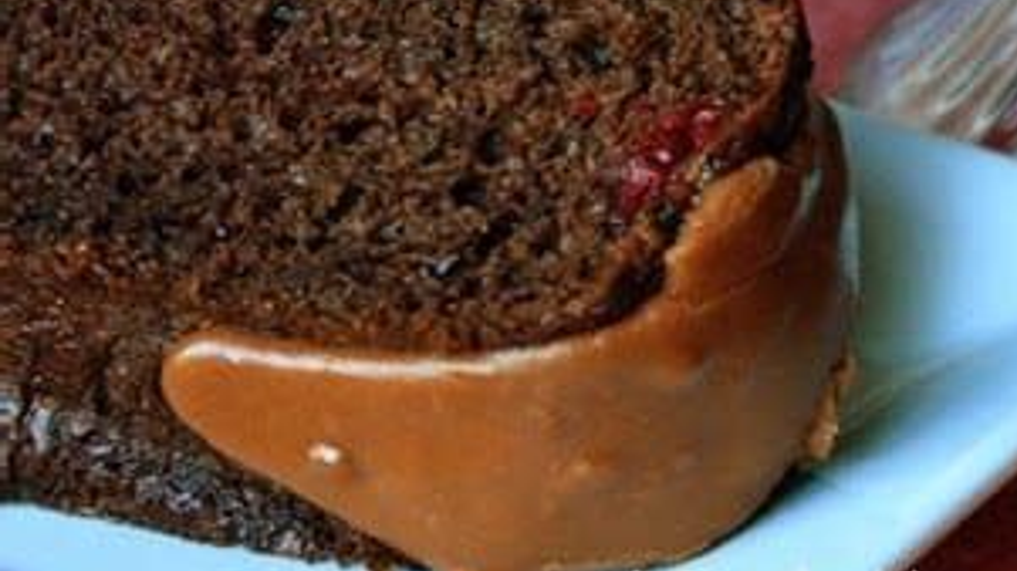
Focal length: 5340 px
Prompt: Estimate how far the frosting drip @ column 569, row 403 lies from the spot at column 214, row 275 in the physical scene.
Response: 4.9 centimeters

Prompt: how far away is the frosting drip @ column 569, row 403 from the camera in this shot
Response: 61.7 centimeters

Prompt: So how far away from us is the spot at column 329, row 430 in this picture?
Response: 62.4 centimeters

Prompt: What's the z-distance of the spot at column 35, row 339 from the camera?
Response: 64.4 centimeters

